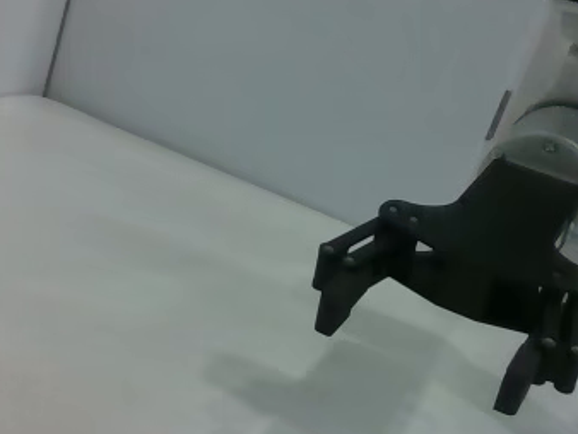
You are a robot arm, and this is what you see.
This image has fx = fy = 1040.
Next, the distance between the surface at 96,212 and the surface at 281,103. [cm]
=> 24.2
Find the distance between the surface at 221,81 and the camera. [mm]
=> 897
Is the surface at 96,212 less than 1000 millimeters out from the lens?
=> yes
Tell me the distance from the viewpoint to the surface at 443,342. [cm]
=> 70.0
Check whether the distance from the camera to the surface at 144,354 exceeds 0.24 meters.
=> yes
